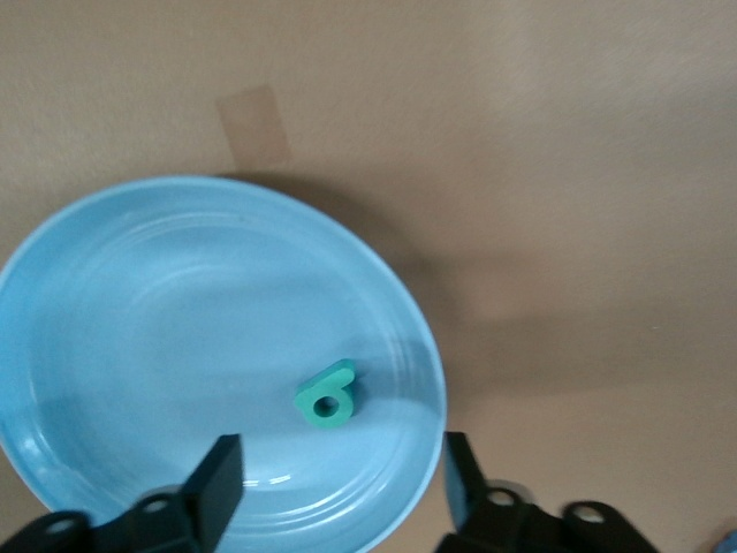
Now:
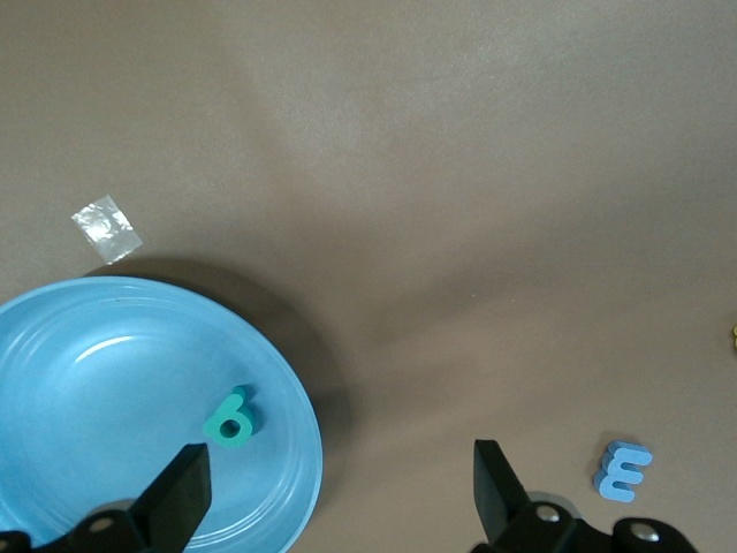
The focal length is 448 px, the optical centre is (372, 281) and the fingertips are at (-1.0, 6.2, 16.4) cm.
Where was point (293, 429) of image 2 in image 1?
[399, 424]
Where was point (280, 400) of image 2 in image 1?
[392, 387]
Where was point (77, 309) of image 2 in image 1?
[187, 216]
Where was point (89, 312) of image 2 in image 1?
[199, 224]
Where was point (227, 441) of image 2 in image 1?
[318, 420]
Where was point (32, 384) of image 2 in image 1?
[104, 291]
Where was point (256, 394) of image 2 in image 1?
[366, 374]
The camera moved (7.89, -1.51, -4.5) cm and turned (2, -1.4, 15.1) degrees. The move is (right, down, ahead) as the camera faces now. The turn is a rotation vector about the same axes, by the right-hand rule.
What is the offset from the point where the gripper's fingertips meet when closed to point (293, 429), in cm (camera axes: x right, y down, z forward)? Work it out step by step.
In image 1: (399, 424)
Lens distortion: small
With the camera's turn undone = (399, 424) rotated by (-2, 1.4, -15.1) degrees = (449, 428)
Parallax in x = 449 − 293 = 156 px
Pixels from centre = 449 − 372 = 77 px
Depth = (focal length × move right − pixels from centre × move ahead) / parallax = (448 × 7.89 − 77 × (-4.5)) / 156 = (3534.72 − (-346.5)) / 156 = 3881.22 / 156 = 24.9 cm
Right of the camera = (x − centre x) × depth / focal length = (293 − 372) × 24.9 / 448 = -4.4 cm
Down from the camera = (y − centre y) × depth / focal length = (429 − 281) × 24.9 / 448 = 8.2 cm
Offset = (right, down, depth) − fingertips = (-4.4, 8.2, 24.9) − (-1.0, 6.2, 16.4) = (-3.4, 2.0, 8.5) cm
Between the fingers? no
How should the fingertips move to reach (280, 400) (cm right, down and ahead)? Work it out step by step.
In image 1: (392, 387)
Lens distortion: small
With the camera's turn undone = (392, 387) rotated by (-2, 1.4, -15.1) degrees = (432, 393)
Parallax in x = 432 − 280 = 152 px
Pixels from centre = 432 − 372 = 60 px
Depth = (focal length × move right − pixels from centre × move ahead) / parallax = (448 × 7.89 − 60 × (-4.5)) / 152 = (3534.72 − (-270)) / 152 = 3804.72 / 152 = 25.0 cm
Right of the camera = (x − centre x) × depth / focal length = (280 − 372) × 25.0 / 448 = -5.1 cm
Down from the camera = (y − centre y) × depth / focal length = (400 − 281) × 25.0 / 448 = 6.6 cm
Offset = (right, down, depth) − fingertips = (-5.1, 6.6, 25.0) − (-1.0, 6.2, 16.4) = (-4.1, 0.4, 8.6) cm
Between the fingers? no
